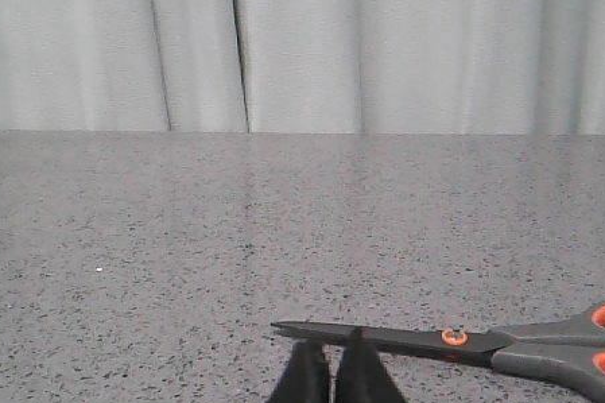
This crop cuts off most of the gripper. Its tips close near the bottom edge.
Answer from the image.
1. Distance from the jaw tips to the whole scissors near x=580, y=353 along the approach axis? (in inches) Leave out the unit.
5.3
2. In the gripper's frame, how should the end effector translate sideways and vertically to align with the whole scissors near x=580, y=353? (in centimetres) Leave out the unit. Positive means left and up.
-10.2, -8.2
